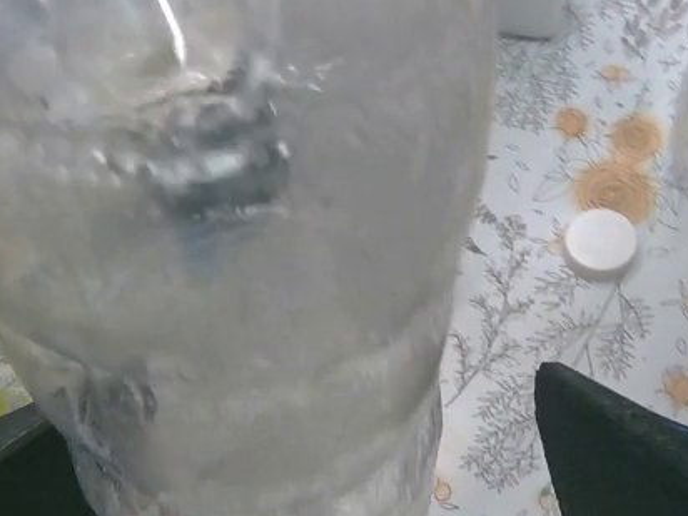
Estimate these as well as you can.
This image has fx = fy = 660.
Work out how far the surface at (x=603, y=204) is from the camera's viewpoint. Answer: In camera coordinates, the surface at (x=603, y=204) has a depth of 38.1 cm.
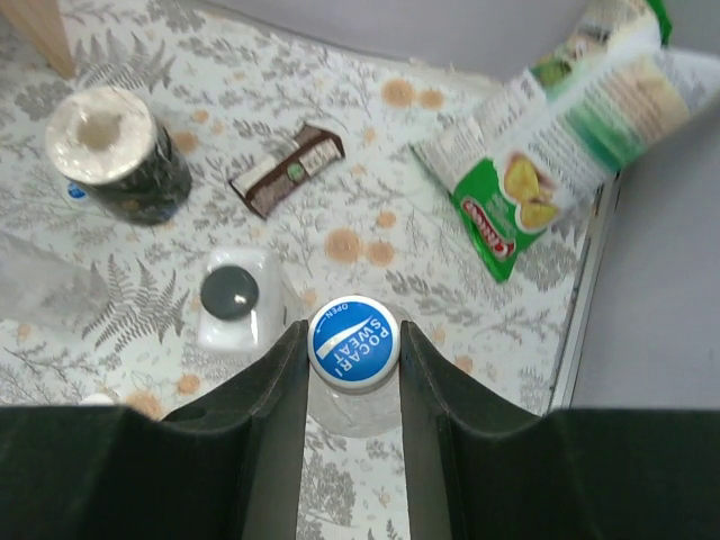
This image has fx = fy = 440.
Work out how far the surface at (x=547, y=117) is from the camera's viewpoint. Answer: In camera coordinates, the surface at (x=547, y=117) has a depth of 37.5 cm.
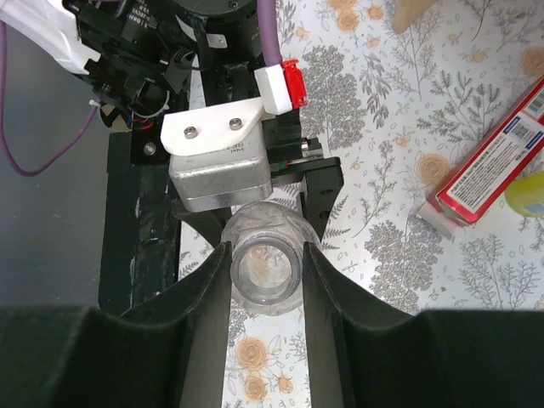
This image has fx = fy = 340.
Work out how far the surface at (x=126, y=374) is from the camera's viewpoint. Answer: In camera coordinates, the surface at (x=126, y=374) has a depth of 4.6 cm.
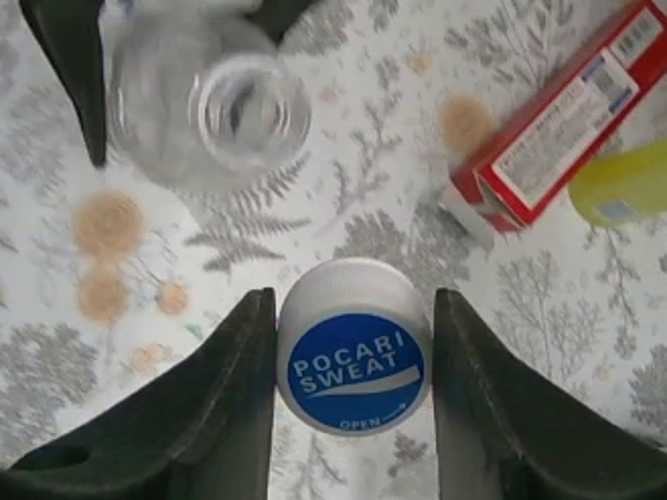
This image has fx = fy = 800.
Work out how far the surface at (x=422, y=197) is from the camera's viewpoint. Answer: In camera coordinates, the surface at (x=422, y=197) has a depth of 51.7 cm.
